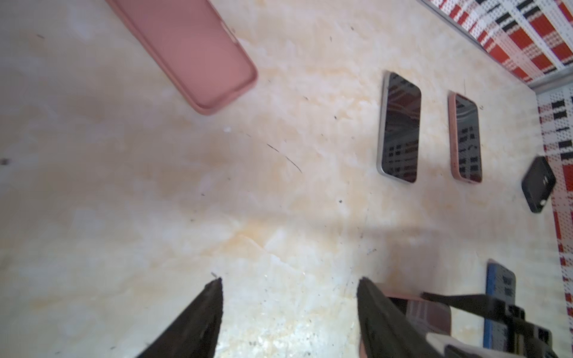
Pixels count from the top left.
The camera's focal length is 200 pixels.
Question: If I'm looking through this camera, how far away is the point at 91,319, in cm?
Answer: 13.9 centimetres

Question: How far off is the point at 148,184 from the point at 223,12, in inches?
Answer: 6.9 inches

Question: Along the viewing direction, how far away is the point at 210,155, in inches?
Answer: 7.3 inches

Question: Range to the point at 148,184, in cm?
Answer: 16.3 centimetres

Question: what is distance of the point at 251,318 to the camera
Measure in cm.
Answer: 18.1 centimetres

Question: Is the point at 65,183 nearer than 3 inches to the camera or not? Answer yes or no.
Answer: no

